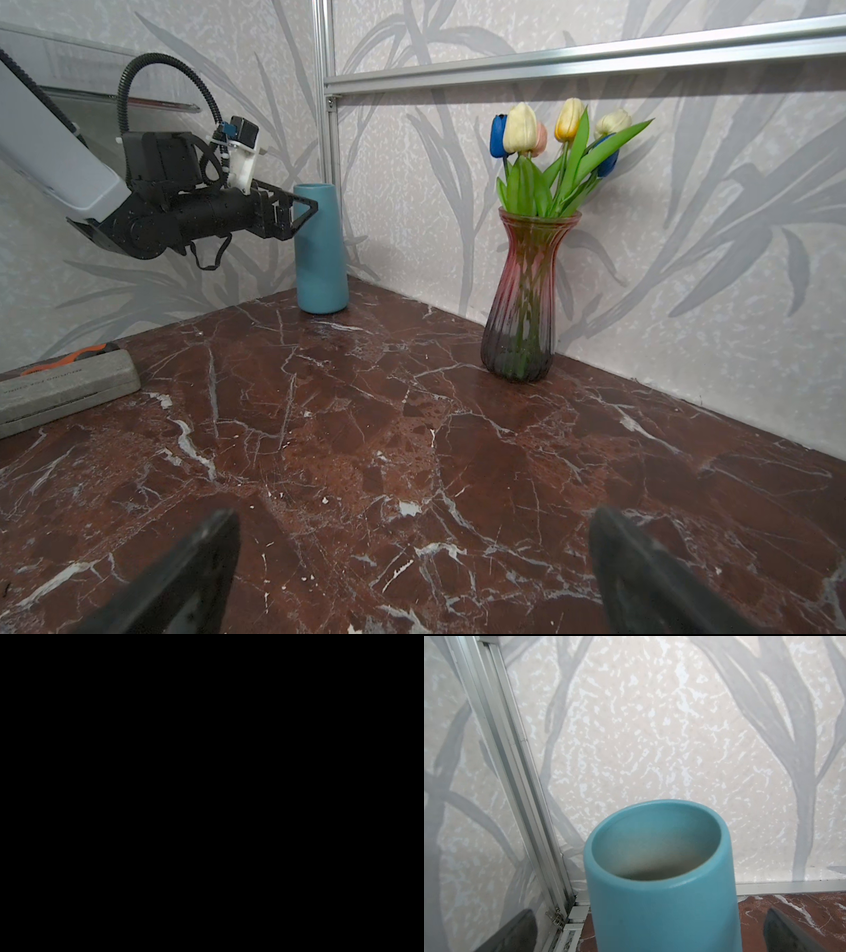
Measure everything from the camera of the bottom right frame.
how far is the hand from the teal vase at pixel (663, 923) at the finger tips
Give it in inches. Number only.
0.4

